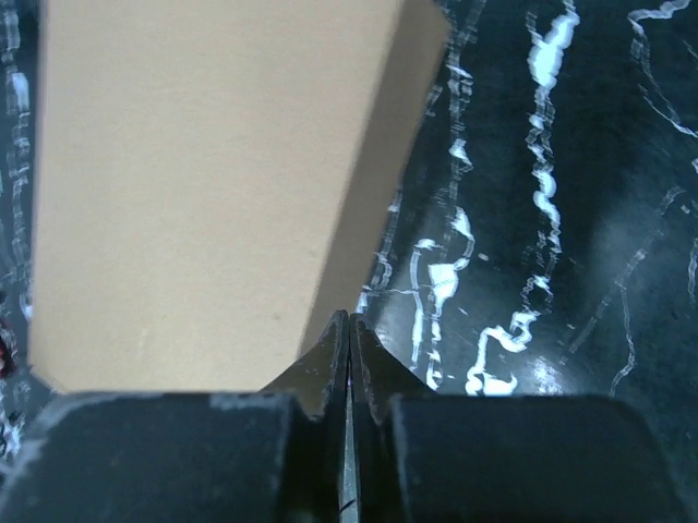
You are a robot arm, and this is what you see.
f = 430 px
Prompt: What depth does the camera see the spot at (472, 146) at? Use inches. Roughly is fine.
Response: It's roughly 8 in from the lens.

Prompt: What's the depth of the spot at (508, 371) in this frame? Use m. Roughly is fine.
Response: Maybe 0.21 m.

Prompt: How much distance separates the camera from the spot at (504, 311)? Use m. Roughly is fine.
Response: 0.21 m from the camera.

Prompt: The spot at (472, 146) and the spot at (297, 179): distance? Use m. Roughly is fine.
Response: It's about 0.09 m.

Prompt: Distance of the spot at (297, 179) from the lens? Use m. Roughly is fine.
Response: The spot at (297, 179) sits about 0.17 m away.

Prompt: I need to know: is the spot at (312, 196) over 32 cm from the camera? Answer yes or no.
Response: no

